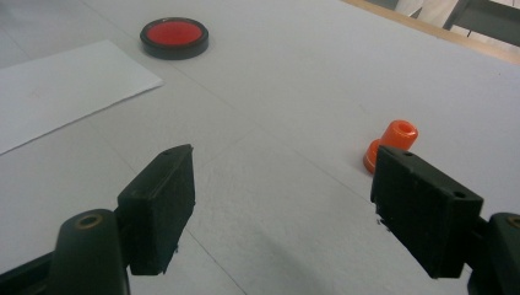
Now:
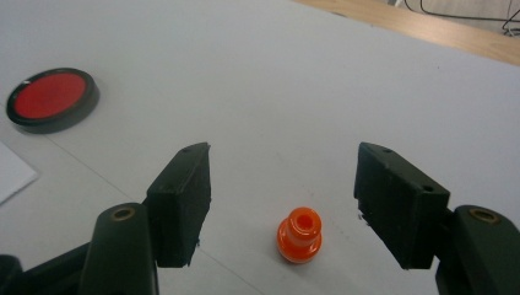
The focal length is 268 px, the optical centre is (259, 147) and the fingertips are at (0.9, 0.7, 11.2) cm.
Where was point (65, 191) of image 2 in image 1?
[185, 97]
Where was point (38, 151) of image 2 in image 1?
[162, 69]
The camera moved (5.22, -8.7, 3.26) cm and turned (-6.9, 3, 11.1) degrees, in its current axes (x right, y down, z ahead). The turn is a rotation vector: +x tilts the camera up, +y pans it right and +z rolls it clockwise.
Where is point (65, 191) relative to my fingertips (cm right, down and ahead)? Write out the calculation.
Match in image 1: (185, 97)
Lens distortion: small
Corrected for the turn = (185, 97) rotated by (6.9, -3, -11.1) degrees = (156, 79)
Parallax in y = 79 - 191 = -112 px
Pixels from centre = 79 - 147 = -68 px
Depth = (focal length × move down - pixels from centre × move ahead) / parallax = (268 × (-8.7) - (-68) × 3.26) / (-112) = (-2331.6 - (-221.68)) / (-112) = -2109.92 / (-112) = 18.8 cm
Right of the camera ≈ -13.8 cm
Down from the camera ≈ 3.1 cm
Offset = (right, down, depth) - fingertips = (-13.8, 3.1, 18.8) - (0.9, 0.7, 11.2) = (-14.7, 2.4, 7.6) cm
Between the fingers? no
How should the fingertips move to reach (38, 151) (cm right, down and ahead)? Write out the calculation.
Match in image 1: (162, 69)
Lens distortion: small
Corrected for the turn = (162, 69) rotated by (6.9, -3, -11.1) degrees = (124, 54)
Parallax in y = 54 - 151 = -97 px
Pixels from centre = 54 - 147 = -93 px
Depth = (focal length × move down - pixels from centre × move ahead) / parallax = (268 × (-8.7) - (-93) × 3.26) / (-97) = (-2331.6 - (-303.18)) / (-97) = -2028.42 / (-97) = 20.9 cm
Right of the camera ≈ -17.5 cm
Down from the camera ≈ 0.4 cm
Offset = (right, down, depth) - fingertips = (-17.5, 0.4, 20.9) - (0.9, 0.7, 11.2) = (-18.4, -0.3, 9.7) cm
Between the fingers? no
